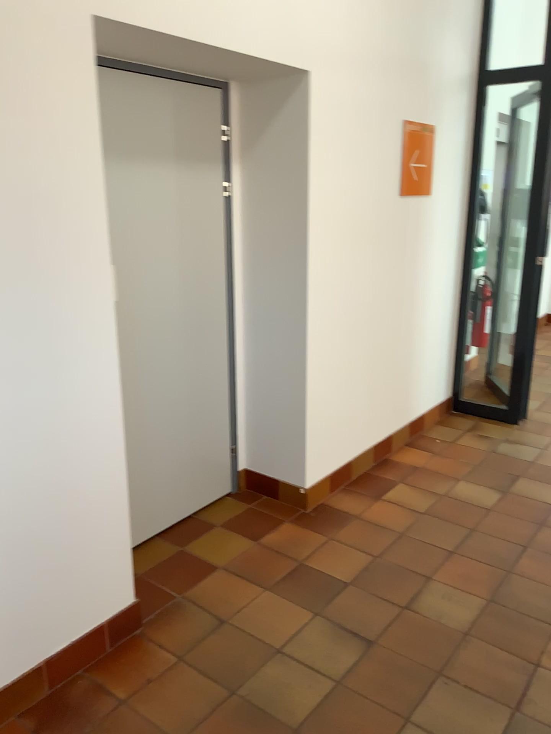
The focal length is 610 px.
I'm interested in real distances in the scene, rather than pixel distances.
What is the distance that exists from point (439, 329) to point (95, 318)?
3.05 meters

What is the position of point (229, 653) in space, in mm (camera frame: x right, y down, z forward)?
(-159, 1048, 2162)

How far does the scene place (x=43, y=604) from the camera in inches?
78.4

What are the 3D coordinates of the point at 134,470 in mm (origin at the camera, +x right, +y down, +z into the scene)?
(-641, 512, 2799)

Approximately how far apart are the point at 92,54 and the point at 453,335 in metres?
3.43

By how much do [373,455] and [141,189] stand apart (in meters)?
2.13

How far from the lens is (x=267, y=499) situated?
3.26 metres

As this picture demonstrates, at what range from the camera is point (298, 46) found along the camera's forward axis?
8.54ft

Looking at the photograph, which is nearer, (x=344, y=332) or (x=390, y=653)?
(x=390, y=653)

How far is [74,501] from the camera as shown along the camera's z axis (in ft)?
6.62

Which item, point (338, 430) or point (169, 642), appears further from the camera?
point (338, 430)

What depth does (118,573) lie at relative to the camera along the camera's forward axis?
2240mm

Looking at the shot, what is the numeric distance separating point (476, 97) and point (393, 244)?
139 centimetres

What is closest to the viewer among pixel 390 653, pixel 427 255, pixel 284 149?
pixel 390 653

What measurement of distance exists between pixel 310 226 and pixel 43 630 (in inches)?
78.1

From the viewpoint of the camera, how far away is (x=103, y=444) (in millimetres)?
2096

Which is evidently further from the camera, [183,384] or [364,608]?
[183,384]

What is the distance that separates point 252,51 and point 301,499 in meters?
2.13

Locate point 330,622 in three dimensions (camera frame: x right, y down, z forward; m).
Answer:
(0.21, 1.01, 2.32)

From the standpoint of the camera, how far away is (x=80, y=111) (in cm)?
182

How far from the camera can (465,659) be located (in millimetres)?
2137

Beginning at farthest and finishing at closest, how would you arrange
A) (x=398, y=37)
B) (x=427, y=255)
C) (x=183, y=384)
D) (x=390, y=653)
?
(x=427, y=255)
(x=398, y=37)
(x=183, y=384)
(x=390, y=653)

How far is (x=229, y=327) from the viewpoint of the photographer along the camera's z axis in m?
3.21
